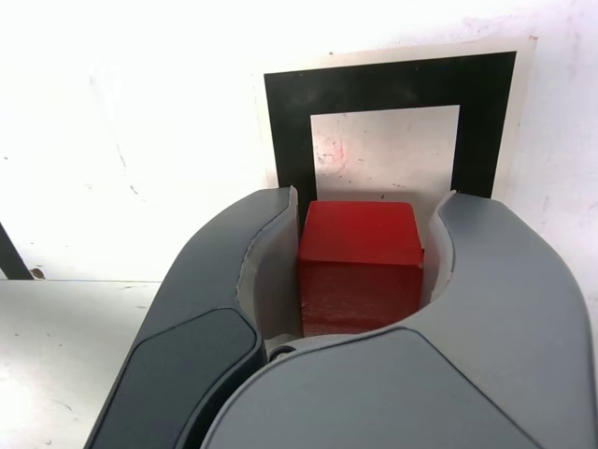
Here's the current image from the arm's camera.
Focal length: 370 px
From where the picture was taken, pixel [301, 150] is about 6.5 in away.
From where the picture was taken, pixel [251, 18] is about 5.6 in away.
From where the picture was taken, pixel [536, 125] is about 5.8 in away.
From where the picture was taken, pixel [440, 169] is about 6.4 in away.
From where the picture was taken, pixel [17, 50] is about 6.3 in away.
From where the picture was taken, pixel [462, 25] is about 5.3 in away.
